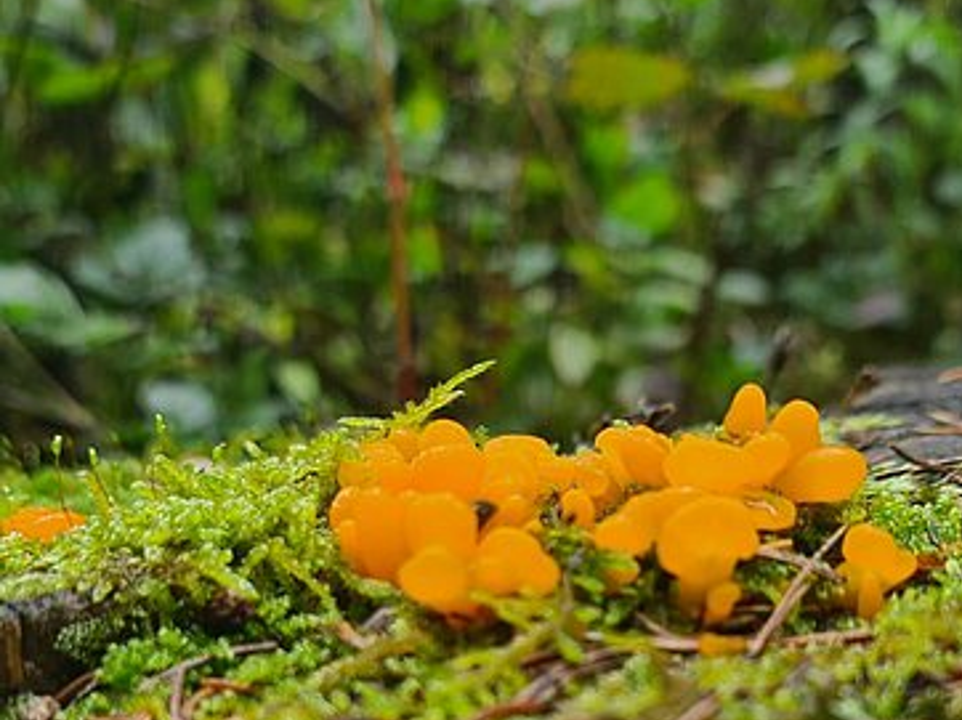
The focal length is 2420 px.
Quick one: depth of the yellow-orange mushroom cap at x=705, y=538?
a. 19.0 cm
b. 27.0 cm
c. 38.3 cm
d. 54.2 cm
Answer: a.
Roughly how long would you say the orange fungus cluster at x=607, y=498 is?
a. 4.7 cm
b. 3.0 cm
Answer: a.
How much is the distance from the yellow-orange mushroom cap at x=705, y=538 to the orange fungus cluster at x=607, y=498?
Answer: 1.9 cm
Tell me the distance from the camera to the small orange mushroom at x=872, y=567.
a. 19.9 cm
b. 12.1 cm
Answer: a.
